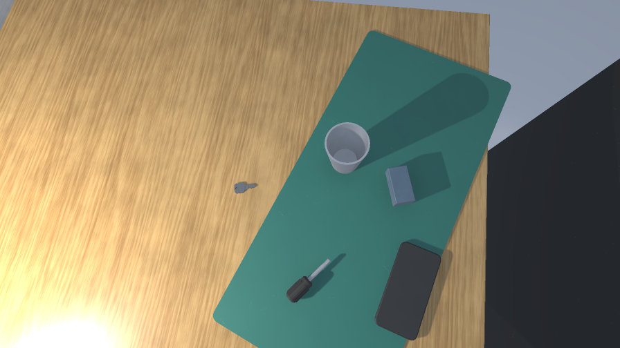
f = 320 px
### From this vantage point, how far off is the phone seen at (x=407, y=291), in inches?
20.2 inches

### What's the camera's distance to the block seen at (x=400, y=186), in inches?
21.1 inches

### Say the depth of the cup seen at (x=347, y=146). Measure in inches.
22.8 inches

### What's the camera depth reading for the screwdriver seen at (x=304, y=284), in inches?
20.2 inches

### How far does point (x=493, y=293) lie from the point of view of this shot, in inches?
45.0 inches

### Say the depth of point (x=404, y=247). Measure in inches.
20.9 inches

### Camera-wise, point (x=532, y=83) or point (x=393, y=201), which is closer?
point (x=393, y=201)

